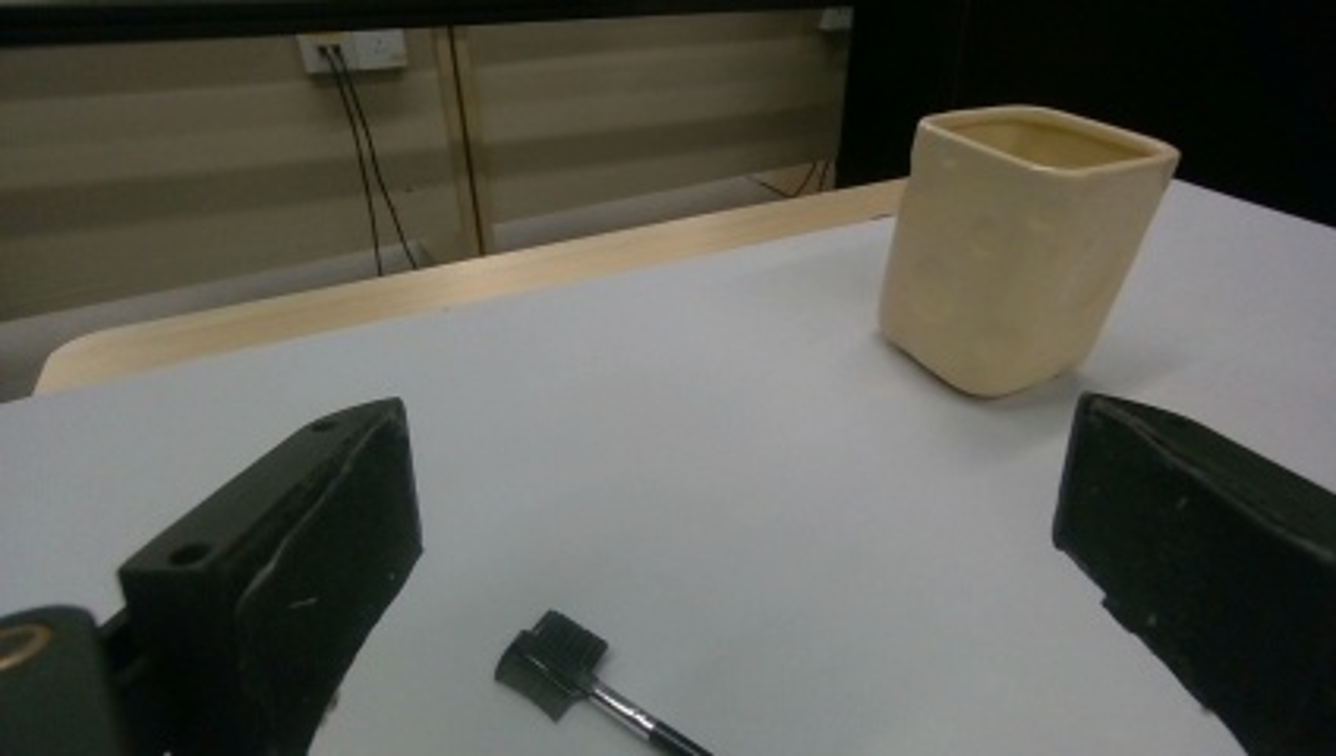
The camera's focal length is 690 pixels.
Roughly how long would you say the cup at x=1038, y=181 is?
The true length of the cup at x=1038, y=181, not its pixel size, is 5.4 in.

